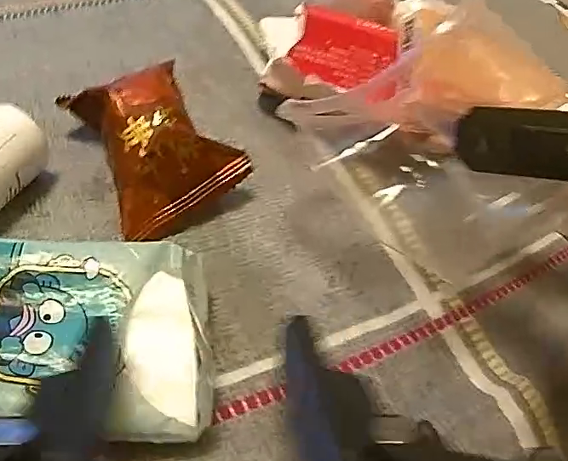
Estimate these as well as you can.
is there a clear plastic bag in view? yes, there's a clear plastic bag toward the upper right.
Give me the depth of point (120, 122). [mm] No need to be exact. Write numbers in words. One hundred seventy millimetres
Between the grey tablecloth at (34, 11) and the brown snack wrapper at (158, 156), which is further from where the shot was taken? The grey tablecloth
Depth of the teal tissue pack at (69, 327) from the viewer? [mm] No need to be exact. Write numbers in words. One hundred twenty-nine millimetres
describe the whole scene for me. a grey cloth with white, red and yellowish stripes is spread out with several items on it. there's a shiny reddish-brown wrapper, a teal pack with a cartoon face, part of a white cylinder at the left, and a clear plastic bag near something red and white at the upper right. dark gripper fingers reach in from the bottom.
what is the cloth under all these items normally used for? covering and protecting a table
Estimate the distance between the camera and point (381, 196). [mm] No need to be exact. Write numbers in words. Two hundred eleven millimetres
